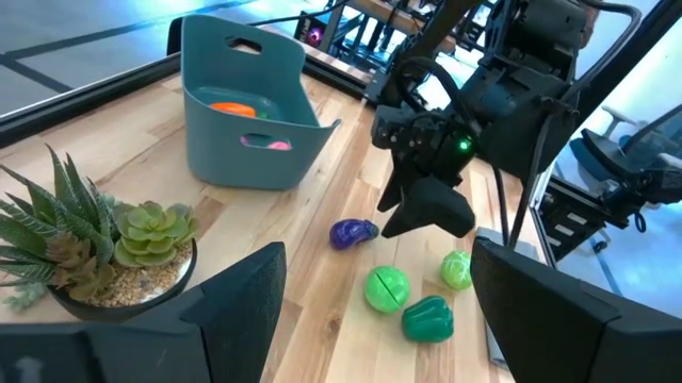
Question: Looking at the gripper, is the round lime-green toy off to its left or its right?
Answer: Should be right.

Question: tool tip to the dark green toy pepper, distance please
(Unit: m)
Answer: Around 0.292 m, I'd say.

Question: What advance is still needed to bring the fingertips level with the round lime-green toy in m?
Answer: 0.217 m more.

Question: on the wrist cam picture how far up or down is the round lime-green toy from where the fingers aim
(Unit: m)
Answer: Target offset 0.164 m down.

